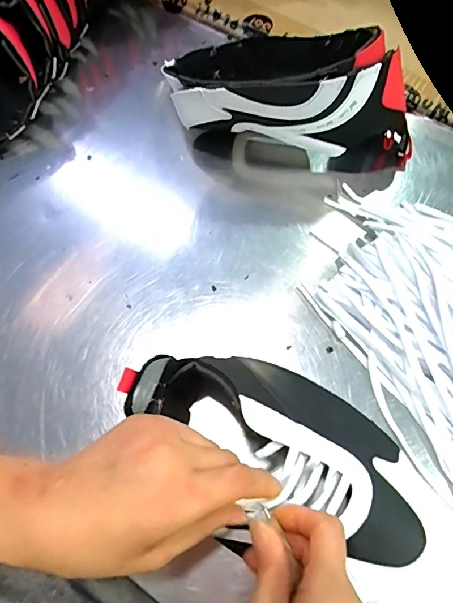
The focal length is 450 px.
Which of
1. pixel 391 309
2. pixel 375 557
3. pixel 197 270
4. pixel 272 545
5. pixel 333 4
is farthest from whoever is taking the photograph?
pixel 333 4

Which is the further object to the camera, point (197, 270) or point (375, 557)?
point (197, 270)

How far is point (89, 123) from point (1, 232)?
0.505 feet

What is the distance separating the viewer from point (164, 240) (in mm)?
414

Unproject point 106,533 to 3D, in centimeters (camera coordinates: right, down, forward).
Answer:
(-6.0, 11.6, 22.3)

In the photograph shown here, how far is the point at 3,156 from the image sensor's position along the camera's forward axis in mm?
463

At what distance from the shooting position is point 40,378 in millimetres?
374

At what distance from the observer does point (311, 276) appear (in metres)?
0.386

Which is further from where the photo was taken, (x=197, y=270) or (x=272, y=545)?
(x=197, y=270)

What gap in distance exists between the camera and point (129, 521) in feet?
0.733

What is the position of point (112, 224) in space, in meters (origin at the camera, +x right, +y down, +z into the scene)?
(-0.107, -0.073, 0.420)

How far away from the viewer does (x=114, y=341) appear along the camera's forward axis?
1.266 feet

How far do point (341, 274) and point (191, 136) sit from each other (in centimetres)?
21.7

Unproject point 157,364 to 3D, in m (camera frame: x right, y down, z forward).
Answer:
(-0.045, 0.042, 0.295)

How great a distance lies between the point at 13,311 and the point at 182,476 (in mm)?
248

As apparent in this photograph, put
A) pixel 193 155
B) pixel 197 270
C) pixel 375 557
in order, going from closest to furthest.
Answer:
pixel 375 557
pixel 197 270
pixel 193 155

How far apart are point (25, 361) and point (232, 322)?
17.8 centimetres

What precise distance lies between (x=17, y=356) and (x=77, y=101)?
0.303m

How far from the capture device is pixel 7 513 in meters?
0.228

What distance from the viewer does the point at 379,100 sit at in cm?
37.4

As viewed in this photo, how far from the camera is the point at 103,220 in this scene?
1.386ft

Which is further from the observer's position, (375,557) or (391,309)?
(391,309)

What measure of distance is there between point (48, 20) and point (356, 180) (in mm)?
342
